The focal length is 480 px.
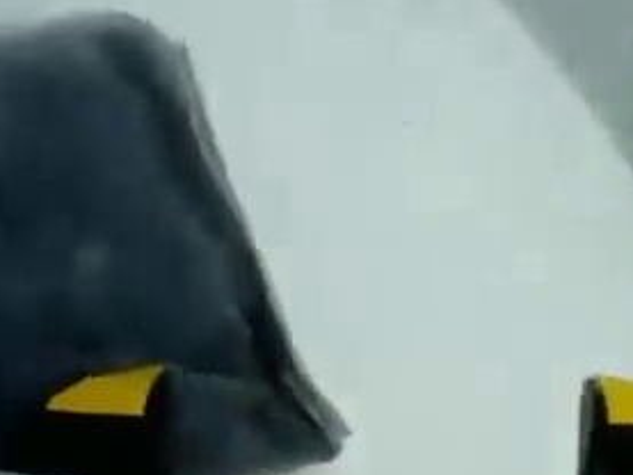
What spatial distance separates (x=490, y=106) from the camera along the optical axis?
443 mm

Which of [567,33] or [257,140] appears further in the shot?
[567,33]

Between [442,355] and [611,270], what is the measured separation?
0.928ft

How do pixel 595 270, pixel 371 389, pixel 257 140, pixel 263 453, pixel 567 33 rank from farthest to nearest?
pixel 567 33 > pixel 595 270 > pixel 257 140 > pixel 371 389 > pixel 263 453

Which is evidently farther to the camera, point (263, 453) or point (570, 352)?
point (570, 352)

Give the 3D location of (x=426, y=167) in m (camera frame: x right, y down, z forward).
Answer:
(0.074, -0.046, 0.318)

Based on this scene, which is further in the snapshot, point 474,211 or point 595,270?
point 595,270

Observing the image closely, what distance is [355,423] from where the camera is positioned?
192mm

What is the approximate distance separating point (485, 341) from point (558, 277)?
12.7 centimetres

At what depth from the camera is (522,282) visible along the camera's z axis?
0.31m

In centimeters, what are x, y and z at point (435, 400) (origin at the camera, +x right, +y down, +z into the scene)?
(5.5, 8.0, 21.9)

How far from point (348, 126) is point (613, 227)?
371 mm

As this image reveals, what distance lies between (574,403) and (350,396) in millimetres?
178

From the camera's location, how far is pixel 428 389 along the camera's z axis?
222 mm

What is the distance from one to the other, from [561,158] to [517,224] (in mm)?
197

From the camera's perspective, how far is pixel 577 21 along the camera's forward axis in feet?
7.22

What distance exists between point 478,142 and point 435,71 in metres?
0.08

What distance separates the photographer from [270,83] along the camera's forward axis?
10.78 inches

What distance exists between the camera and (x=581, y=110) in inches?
25.91

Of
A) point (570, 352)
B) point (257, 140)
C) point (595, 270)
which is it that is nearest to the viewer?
point (257, 140)

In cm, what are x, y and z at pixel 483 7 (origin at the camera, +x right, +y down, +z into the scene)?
(25.3, -34.5, 64.4)

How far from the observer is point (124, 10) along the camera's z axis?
23.6 centimetres

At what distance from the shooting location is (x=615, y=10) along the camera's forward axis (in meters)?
2.04
